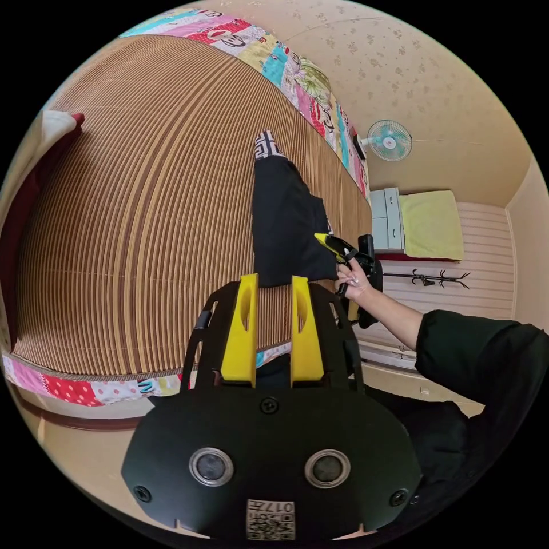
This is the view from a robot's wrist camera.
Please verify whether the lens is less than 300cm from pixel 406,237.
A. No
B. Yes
B.
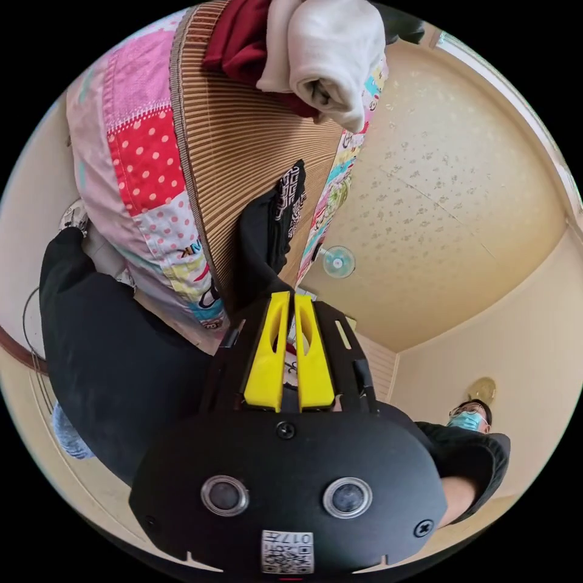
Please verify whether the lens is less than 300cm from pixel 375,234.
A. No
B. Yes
B.
